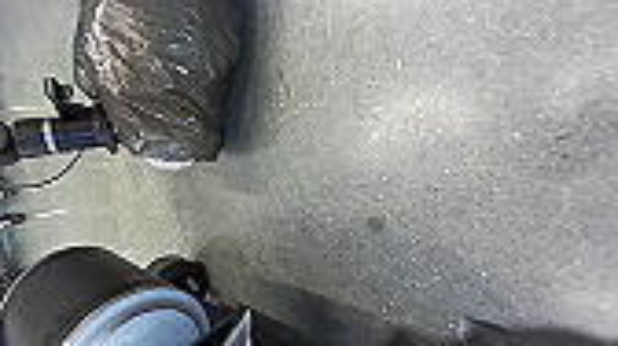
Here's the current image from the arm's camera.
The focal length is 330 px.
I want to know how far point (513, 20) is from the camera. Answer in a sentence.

Its depth is about 11.3in.

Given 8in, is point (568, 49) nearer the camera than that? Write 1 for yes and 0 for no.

0

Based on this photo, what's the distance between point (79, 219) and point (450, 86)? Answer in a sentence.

I'd say 54.1in.

